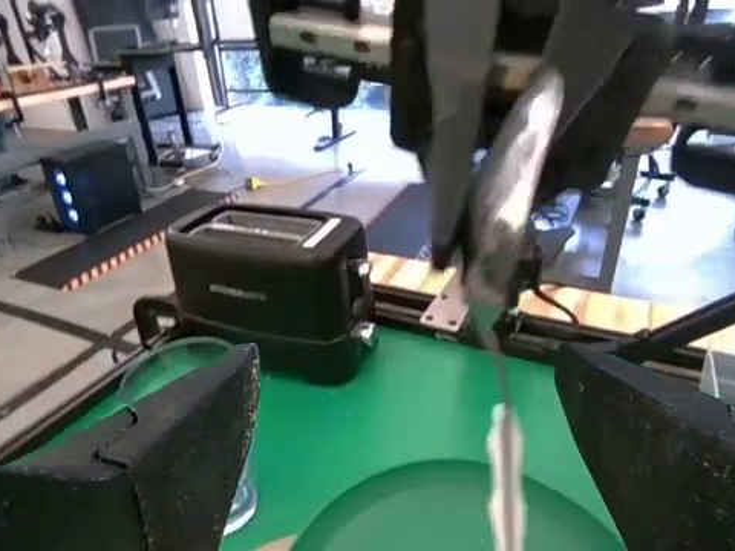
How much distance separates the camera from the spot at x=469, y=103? Roughly 0.13 m
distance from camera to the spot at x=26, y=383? Roughly 1.92 m
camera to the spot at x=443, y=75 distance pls Roughly 0.14 m
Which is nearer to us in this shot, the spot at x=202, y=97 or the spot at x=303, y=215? The spot at x=303, y=215
